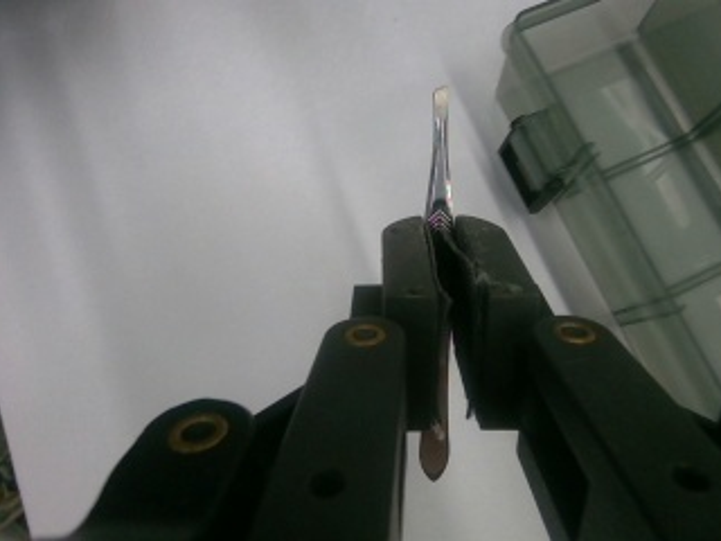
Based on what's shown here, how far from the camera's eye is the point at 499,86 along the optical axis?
17.8 centimetres

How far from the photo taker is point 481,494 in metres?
0.157

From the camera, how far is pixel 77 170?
19.5cm

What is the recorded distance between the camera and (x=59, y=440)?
0.174 meters

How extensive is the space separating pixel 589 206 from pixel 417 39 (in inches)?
3.97

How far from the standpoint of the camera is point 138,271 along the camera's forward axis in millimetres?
184

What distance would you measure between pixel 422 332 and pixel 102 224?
0.154 metres

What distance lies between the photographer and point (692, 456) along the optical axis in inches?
1.91

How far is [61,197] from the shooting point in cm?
19.3

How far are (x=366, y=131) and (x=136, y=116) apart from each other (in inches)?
3.55

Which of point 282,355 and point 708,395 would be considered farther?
point 282,355

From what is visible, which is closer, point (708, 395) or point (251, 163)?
point (708, 395)

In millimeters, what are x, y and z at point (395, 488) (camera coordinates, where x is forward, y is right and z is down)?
(50, 4, 22)

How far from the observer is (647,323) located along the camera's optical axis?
0.139m

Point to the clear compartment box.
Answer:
[715, 192]

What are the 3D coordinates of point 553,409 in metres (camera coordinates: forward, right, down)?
(0.064, 0.026, 0.019)

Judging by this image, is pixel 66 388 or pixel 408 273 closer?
pixel 408 273

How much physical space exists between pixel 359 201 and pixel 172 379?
0.297 ft
